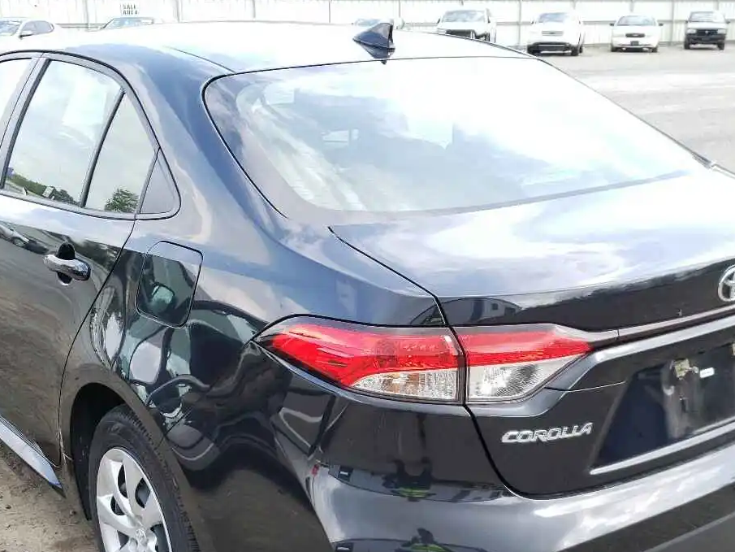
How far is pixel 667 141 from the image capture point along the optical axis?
329 centimetres

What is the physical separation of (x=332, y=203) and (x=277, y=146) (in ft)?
0.93

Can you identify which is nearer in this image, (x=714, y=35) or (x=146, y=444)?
(x=146, y=444)

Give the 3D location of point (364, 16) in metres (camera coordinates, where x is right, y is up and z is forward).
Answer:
(-0.12, 9.92, 39.36)

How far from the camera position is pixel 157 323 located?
2519mm

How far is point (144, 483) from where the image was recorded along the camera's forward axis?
2690mm

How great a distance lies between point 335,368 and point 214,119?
917 millimetres

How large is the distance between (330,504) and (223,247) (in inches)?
26.9

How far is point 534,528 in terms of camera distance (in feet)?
6.77

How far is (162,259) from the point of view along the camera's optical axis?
2.56 meters

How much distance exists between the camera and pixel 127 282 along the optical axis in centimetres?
265

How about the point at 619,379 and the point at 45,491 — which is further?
the point at 45,491

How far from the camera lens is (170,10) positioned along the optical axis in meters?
36.9

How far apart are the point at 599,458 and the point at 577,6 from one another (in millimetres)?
44550

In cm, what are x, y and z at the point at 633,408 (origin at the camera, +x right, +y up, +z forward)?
(58, -29, 219)

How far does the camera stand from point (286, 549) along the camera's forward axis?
2.20 meters

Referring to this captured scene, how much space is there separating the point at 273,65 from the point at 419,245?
1.03 meters

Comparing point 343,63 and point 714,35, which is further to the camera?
point 714,35

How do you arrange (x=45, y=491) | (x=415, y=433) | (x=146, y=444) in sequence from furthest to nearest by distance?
(x=45, y=491) → (x=146, y=444) → (x=415, y=433)

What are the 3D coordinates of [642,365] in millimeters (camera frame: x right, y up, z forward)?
(595, -194, 2170)

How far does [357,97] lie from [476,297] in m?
1.11

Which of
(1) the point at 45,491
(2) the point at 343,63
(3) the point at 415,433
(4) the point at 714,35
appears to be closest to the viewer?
(3) the point at 415,433

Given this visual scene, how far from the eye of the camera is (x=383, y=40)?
333cm
